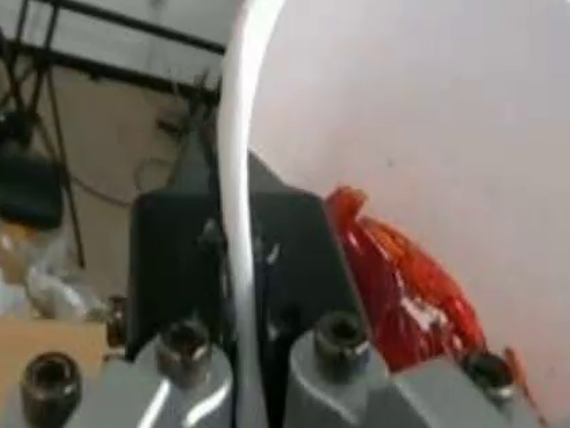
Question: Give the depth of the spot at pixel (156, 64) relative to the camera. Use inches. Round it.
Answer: 128

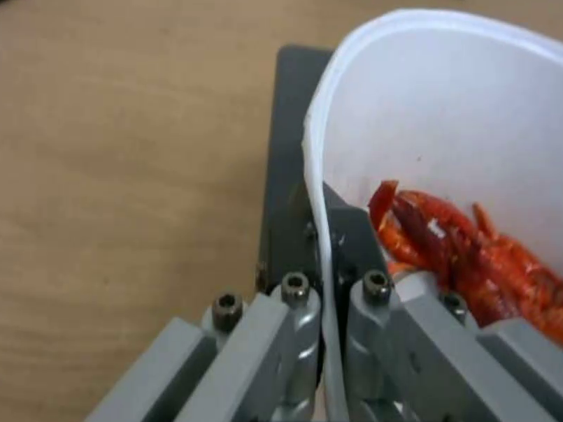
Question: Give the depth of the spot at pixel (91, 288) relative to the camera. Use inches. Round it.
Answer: 8

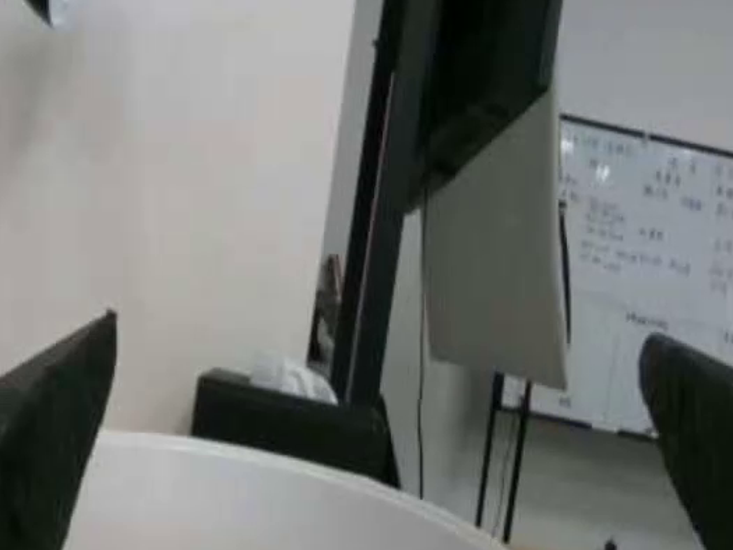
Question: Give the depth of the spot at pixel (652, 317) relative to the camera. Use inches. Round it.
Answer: 115

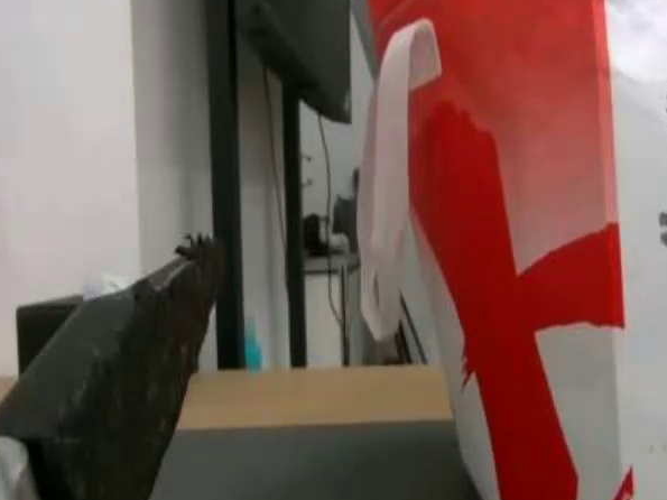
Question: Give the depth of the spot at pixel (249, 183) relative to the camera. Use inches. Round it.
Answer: 48

